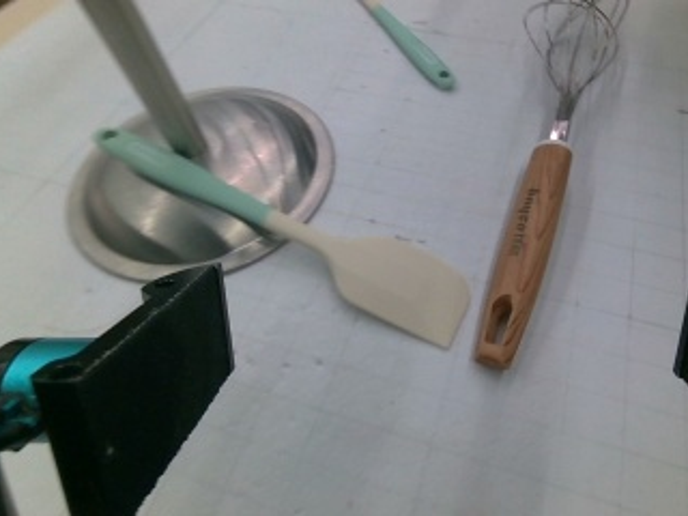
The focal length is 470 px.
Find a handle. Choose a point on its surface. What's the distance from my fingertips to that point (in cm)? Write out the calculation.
Where the fingertips would meet: pixel (446, 289), depth ≈ 11.4 cm
Handle: pixel (521, 261), depth ≈ 20.7 cm
Ahead = object depth − fingertip depth = 20.7 − 11.4 = 9.3 cm
Right of the fingertips ≈ 4.1 cm
Down from the fingertips ≈ -0.6 cm
Straight-line distance = √(ahead² + right² + down²) = √(9.3² + 4.1² + (-0.6)²) = 10.2 cm
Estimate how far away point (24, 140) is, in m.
0.288
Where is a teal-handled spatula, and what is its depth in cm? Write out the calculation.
Pixel: (392, 278)
Opposite edges: (100, 134), (463, 315)
Size in pixels = √((463 − 100)² + (315 − 134)²) = 406 px
Actual size ≈ 20.7 cm
Distance = focal length × actual size / size in pixels = 470 × 20.7 / 406 = 24.0 cm
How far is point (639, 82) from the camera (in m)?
0.305
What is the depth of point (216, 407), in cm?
19.4
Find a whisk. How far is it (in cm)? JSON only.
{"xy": [568, 26], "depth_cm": 34.4}
